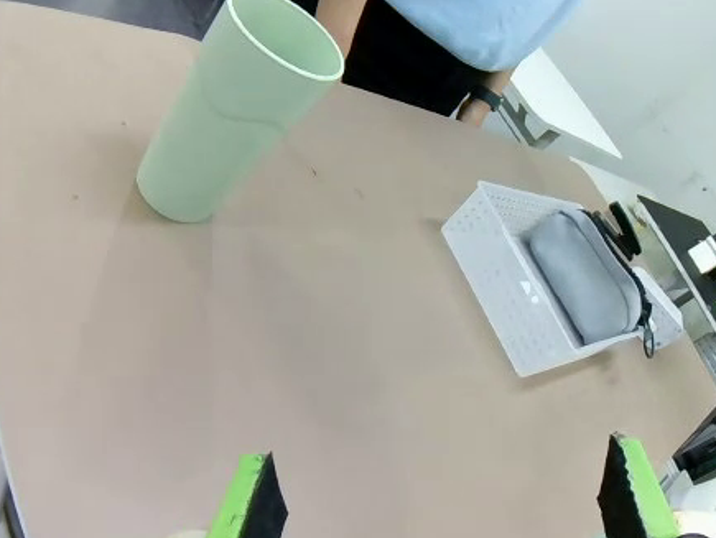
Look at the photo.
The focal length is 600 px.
Prompt: So how far away from us is the cup at pixel (x=234, y=106) in this picture? A rough figure will do. Spell it out.
Response: Thirty-five centimetres

Prompt: Along the viewing direction, how far away is the basket at pixel (x=504, y=288)? A rough figure will do. Spell it out.
Response: Sixty centimetres

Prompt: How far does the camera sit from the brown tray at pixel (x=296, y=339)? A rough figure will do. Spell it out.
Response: Not visible

